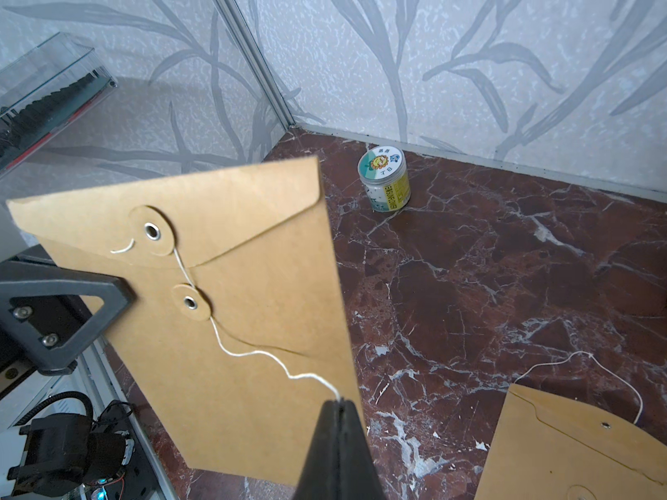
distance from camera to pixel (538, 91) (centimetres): 42.0
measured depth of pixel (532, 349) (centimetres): 35.9
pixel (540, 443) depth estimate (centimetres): 31.2
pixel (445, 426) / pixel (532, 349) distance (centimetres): 14.5
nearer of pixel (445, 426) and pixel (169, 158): pixel (445, 426)
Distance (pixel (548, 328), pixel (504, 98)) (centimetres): 33.9
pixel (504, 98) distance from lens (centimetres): 45.8
